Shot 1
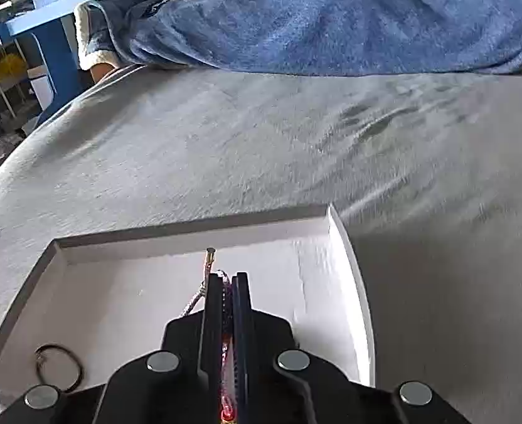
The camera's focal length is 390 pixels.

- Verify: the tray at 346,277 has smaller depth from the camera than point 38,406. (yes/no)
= no
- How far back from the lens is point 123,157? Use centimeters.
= 57.4
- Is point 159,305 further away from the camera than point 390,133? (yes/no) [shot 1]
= no
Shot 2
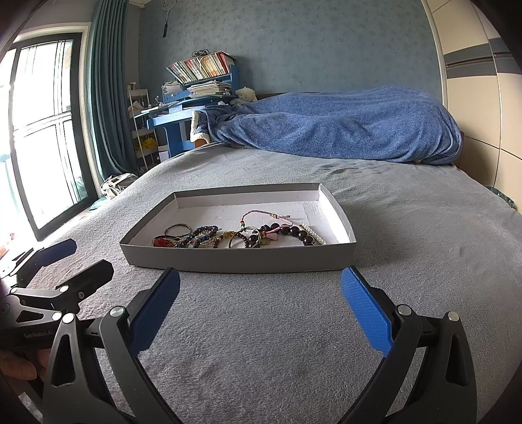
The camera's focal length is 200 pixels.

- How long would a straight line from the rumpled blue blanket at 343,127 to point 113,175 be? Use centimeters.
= 192.4
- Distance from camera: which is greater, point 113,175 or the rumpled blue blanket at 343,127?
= point 113,175
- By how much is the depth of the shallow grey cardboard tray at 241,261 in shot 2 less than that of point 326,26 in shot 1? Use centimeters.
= 54.7
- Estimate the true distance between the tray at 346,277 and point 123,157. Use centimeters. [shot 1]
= 41.8
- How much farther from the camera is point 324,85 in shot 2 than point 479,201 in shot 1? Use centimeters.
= 96.7
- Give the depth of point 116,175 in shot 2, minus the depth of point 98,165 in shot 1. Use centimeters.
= 99.2
